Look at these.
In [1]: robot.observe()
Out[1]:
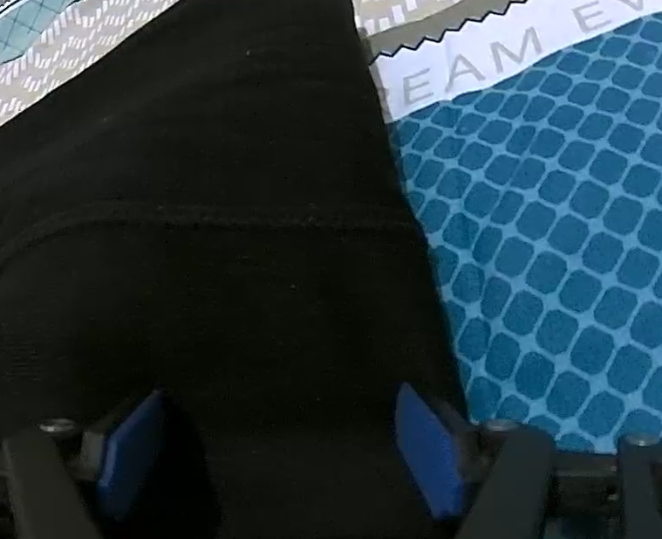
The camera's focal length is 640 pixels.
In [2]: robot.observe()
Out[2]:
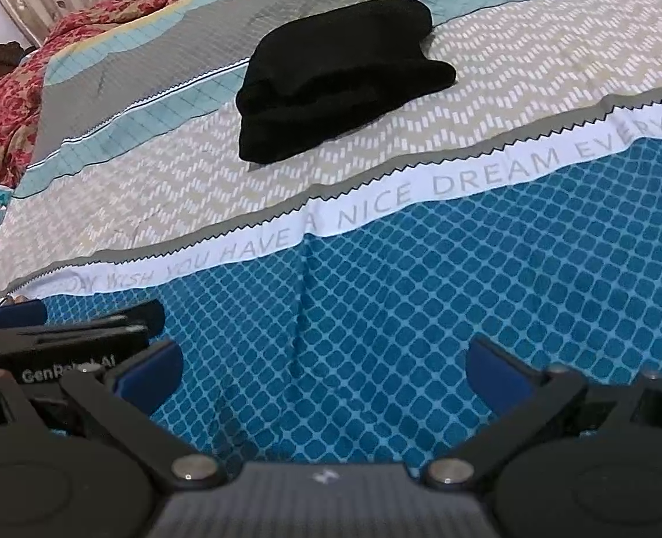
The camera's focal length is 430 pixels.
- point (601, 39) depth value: 30.5 cm.
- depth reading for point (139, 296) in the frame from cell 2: 36.7 cm.
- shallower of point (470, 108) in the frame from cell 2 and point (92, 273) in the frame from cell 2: Point (470, 108) in the frame from cell 2.
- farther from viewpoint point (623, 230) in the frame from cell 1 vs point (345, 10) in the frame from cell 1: Point (345, 10) in the frame from cell 1.
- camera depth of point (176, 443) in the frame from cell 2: 6.3 cm.
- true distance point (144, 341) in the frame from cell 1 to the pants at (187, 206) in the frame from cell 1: 3.4 cm.
